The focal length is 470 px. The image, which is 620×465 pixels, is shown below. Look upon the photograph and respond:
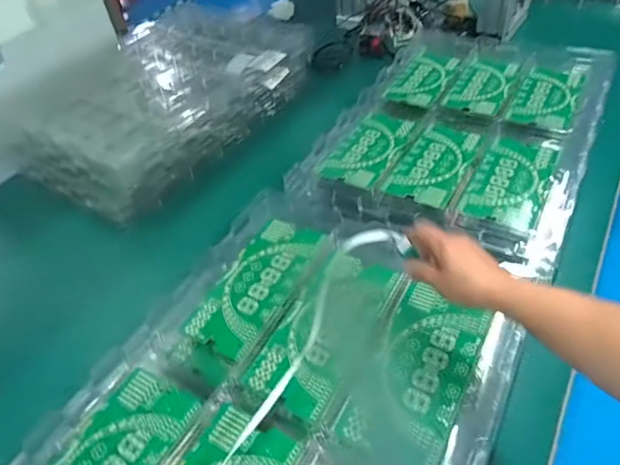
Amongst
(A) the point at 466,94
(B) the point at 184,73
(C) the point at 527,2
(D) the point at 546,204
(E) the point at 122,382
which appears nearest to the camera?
(E) the point at 122,382

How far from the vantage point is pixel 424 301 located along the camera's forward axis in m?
0.628

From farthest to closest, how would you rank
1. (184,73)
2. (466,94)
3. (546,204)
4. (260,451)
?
(184,73)
(466,94)
(546,204)
(260,451)

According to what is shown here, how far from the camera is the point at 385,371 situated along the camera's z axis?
571mm

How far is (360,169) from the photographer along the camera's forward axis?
83.6 centimetres

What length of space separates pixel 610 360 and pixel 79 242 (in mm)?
1246

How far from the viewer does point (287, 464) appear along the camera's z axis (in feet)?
1.678

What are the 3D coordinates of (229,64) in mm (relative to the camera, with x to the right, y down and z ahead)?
(-186, -388, 1081)

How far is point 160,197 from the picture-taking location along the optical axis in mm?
961

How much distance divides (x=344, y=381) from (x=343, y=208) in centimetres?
30.8

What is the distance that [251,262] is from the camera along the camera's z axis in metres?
0.718

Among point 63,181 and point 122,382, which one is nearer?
point 122,382

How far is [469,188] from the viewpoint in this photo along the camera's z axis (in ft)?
2.520

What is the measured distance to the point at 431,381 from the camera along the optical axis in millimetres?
556

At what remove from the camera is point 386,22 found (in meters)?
1.325

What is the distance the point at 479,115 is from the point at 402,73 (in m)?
0.225

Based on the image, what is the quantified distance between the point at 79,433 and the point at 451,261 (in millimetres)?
465

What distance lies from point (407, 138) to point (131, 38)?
0.795 metres

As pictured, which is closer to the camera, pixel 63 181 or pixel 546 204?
pixel 546 204

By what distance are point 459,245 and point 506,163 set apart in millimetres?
395

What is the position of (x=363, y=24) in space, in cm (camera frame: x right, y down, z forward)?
(15.3, -59.8, 135.2)

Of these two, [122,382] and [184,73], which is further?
[184,73]

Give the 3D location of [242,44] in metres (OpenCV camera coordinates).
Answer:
(-0.166, -0.460, 1.146)
